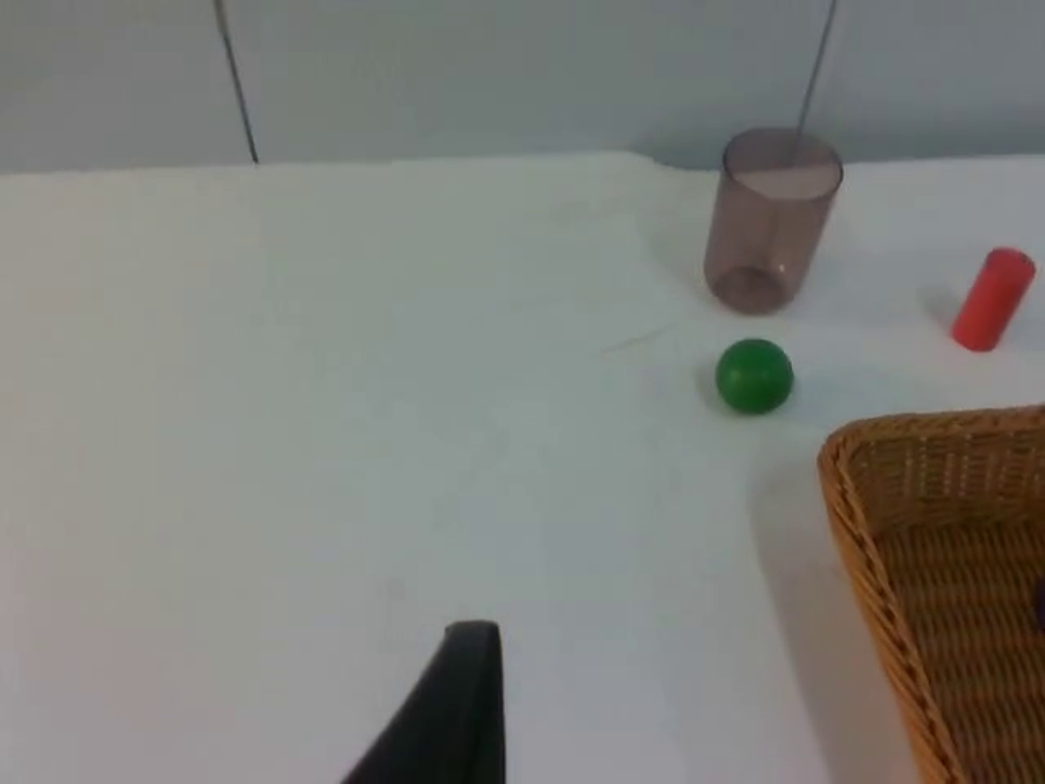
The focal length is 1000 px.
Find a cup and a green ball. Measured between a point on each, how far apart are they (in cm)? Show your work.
Cup: at (781, 175), depth ≈ 64.1 cm
Green ball: at (753, 371), depth ≈ 58.9 cm
Offset across the image ≈ 13.0 cm
Depth offset = 64.1 - 58.9 = 5.2 cm
Distance = √(offset across the image² + depth offset²) = √(13.0² + 5.2²) = 14.0 cm
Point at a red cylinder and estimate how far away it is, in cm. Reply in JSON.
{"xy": [1006, 273], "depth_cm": 60.7}
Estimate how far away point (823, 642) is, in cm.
50.7
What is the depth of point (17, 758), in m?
0.459
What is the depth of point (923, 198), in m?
0.752
